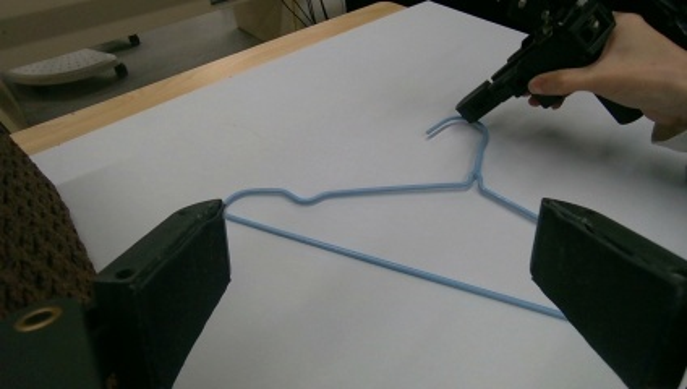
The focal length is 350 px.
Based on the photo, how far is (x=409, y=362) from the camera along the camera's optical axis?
213 mm

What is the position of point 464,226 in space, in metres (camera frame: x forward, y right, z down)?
(0.283, 0.097, 0.025)

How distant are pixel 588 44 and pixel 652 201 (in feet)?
0.473

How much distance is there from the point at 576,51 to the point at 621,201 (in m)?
0.133

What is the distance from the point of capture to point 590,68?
283mm

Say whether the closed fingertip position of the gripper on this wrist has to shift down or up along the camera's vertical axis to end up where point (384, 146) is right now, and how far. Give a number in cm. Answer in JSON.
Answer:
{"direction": "up", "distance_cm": 5.5}

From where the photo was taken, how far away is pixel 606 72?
0.278 metres

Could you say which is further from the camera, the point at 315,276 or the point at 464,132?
the point at 464,132

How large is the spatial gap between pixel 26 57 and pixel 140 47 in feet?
2.587

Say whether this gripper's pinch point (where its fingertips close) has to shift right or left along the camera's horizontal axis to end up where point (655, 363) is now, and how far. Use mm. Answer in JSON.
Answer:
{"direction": "right", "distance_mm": 46}

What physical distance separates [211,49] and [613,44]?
183.1 centimetres

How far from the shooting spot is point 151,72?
1.619 metres

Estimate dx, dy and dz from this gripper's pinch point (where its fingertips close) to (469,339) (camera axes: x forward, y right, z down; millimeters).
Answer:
(108, 70, 84)

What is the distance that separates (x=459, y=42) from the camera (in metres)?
0.508

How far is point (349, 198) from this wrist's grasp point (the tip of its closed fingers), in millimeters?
191

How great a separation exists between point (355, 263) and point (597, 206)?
0.212 m

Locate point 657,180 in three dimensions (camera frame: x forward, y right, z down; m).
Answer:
(0.313, 0.281, -0.013)

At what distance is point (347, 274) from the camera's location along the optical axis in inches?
10.04

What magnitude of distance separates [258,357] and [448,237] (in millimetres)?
162

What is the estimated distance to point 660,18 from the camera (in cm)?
30.1

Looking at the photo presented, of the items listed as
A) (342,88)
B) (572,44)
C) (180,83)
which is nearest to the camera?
(572,44)

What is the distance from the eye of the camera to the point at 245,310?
237 millimetres

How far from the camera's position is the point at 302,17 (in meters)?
1.617

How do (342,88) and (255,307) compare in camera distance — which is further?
(342,88)

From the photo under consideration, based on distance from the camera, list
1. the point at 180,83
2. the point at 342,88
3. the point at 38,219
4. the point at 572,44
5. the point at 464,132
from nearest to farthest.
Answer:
the point at 38,219 < the point at 572,44 < the point at 464,132 < the point at 342,88 < the point at 180,83

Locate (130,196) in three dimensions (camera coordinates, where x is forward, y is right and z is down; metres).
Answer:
(0.309, -0.189, 0.002)

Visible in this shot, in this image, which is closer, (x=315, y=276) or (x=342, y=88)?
(x=315, y=276)
